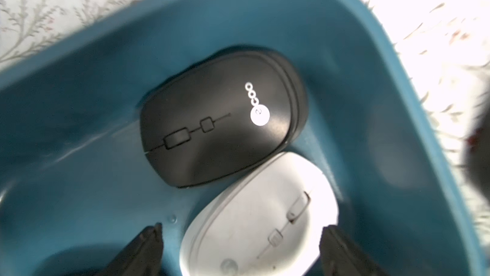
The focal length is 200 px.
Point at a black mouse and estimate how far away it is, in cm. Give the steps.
Position in the image: (223, 116)
Opposite edges: (147, 158), (298, 75)
Size in the image = √((298 − 147)² + (158 − 75)²) = 172 px
Physical size ≈ 9.1 cm
Depth = focal length × physical size / size in the image = 200 × 9.1 / 172 = 10.6 cm
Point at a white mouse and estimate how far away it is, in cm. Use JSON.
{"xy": [249, 250], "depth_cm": 9.9}
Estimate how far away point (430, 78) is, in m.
0.134
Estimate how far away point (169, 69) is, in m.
0.108
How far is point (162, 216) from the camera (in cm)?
13.1
